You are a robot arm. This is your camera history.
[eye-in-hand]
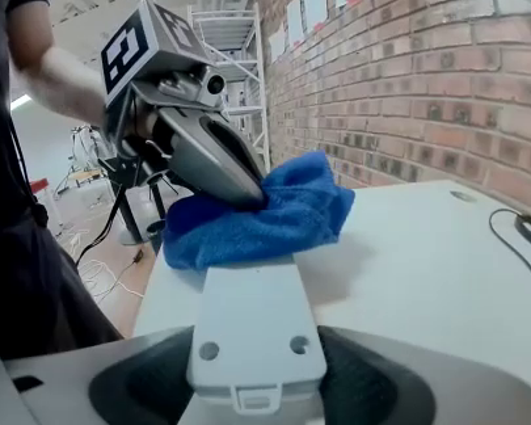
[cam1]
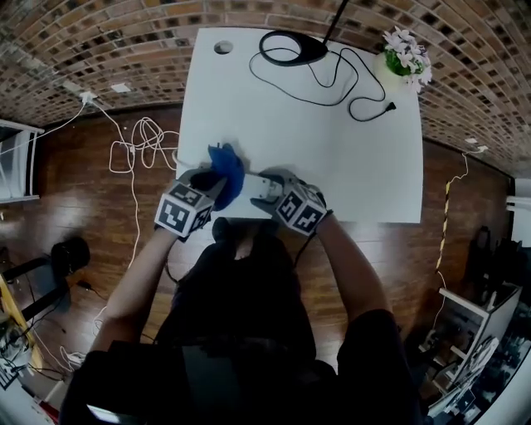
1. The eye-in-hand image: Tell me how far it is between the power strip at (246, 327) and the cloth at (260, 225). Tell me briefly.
Somewhere around 62 millimetres.
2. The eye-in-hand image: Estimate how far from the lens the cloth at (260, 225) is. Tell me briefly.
The camera is 126 millimetres from the cloth at (260, 225).
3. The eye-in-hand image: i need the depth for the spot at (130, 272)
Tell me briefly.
Estimated at 1251 millimetres.
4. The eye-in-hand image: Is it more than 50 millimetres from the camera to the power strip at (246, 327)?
Yes
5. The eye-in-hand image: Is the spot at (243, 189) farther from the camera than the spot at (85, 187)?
No
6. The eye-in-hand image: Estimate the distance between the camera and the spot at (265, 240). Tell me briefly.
Close to 129 millimetres.
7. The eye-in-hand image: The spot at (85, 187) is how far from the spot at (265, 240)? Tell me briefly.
They're about 4729 millimetres apart.
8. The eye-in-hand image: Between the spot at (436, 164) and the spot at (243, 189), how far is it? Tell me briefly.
They're about 543 millimetres apart.
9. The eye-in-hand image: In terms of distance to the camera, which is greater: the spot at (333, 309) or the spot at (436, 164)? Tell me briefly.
That's the spot at (436, 164).
